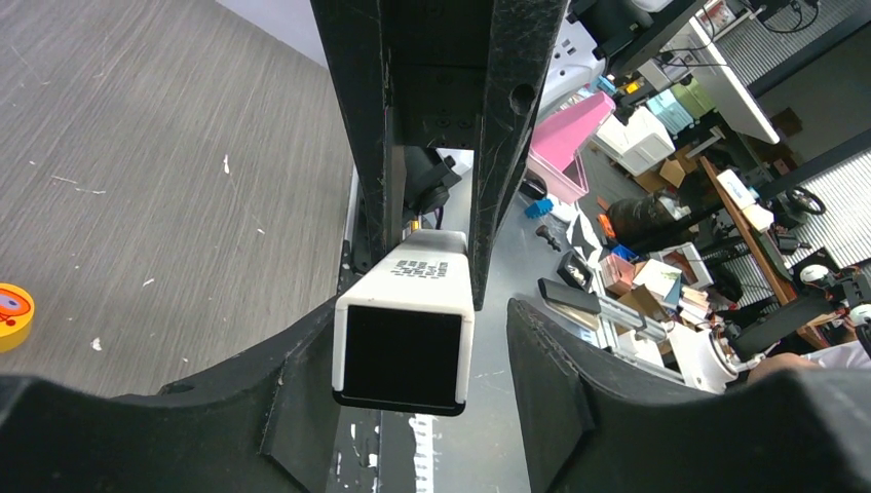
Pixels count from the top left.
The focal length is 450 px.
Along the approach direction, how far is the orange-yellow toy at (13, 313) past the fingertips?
approx. 0.073 m
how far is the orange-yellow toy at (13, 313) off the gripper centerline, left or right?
left 0.276 m
